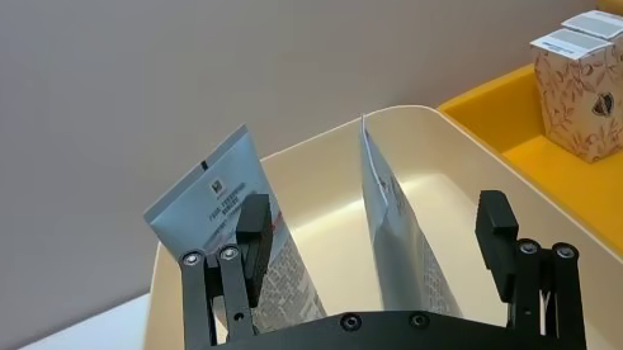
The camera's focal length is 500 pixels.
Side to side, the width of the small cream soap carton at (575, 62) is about seven centimetres.
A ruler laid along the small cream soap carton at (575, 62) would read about eleven centimetres.
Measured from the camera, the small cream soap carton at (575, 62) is thirty-eight centimetres away.
